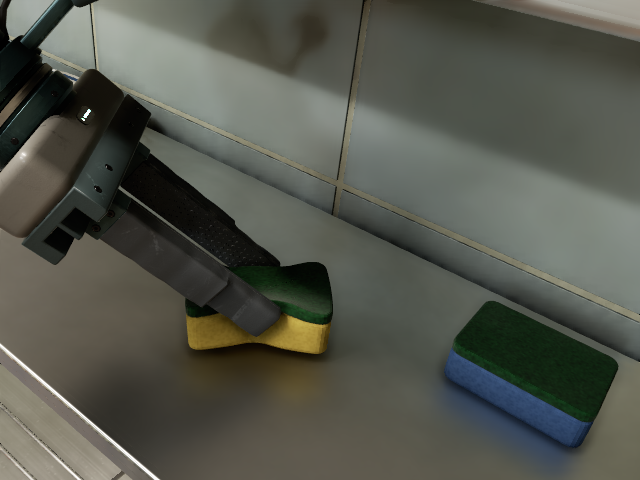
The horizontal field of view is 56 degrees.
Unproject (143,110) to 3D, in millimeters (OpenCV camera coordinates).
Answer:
(-116, -85, 397)

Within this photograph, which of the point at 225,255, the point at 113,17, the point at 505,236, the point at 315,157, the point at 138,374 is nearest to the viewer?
the point at 138,374

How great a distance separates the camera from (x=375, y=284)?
19.32 inches

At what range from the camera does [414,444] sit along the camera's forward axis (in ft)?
1.187

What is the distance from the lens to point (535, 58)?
41.5 centimetres

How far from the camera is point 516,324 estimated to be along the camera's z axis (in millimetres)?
417

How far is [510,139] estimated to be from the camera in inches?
17.61

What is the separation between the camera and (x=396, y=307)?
18.46 inches

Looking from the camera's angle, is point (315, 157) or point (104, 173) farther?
point (315, 157)

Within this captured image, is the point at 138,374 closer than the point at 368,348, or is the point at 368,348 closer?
the point at 138,374

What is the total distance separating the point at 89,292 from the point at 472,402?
0.922 ft

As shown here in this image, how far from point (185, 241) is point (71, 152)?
3.22 inches

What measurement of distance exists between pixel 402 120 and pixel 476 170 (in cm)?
7.4

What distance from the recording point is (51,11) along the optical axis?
30.8 cm

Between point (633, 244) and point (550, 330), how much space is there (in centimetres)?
8.6

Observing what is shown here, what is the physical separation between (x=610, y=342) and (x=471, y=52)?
24.3cm

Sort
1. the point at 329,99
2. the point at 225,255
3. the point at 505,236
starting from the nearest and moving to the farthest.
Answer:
1. the point at 225,255
2. the point at 505,236
3. the point at 329,99

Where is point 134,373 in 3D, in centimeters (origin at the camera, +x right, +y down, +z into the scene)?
(-11.8, 8.5, 38.3)

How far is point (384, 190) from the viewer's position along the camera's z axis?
0.534m

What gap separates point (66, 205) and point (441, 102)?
0.293m

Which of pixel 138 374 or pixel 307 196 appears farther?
pixel 307 196

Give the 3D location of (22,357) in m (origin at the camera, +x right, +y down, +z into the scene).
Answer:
(-0.189, 0.075, 0.383)

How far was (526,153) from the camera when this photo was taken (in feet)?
1.458
